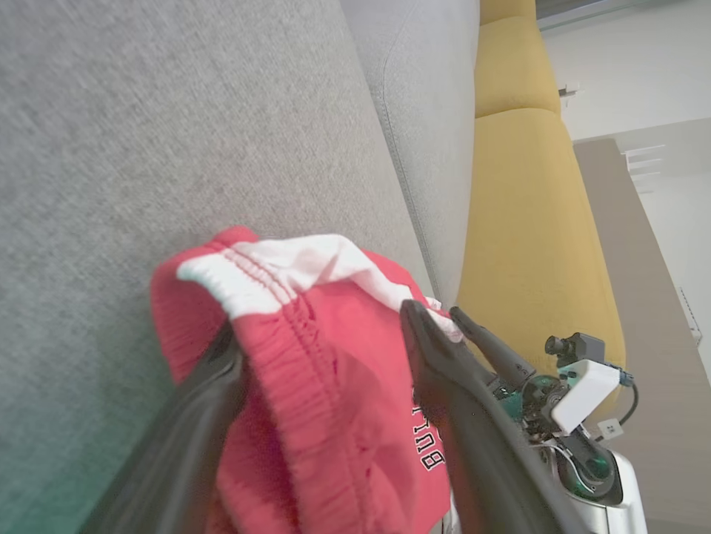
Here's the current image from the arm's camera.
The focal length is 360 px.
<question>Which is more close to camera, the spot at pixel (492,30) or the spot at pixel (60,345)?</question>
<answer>the spot at pixel (60,345)</answer>
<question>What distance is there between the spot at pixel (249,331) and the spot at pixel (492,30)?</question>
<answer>2600 mm</answer>
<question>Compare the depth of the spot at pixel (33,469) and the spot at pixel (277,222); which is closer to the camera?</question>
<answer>the spot at pixel (33,469)</answer>
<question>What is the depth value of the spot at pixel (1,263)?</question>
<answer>70 mm</answer>
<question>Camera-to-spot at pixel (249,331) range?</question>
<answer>87 mm</answer>
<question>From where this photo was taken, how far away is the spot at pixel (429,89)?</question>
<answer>601 mm</answer>
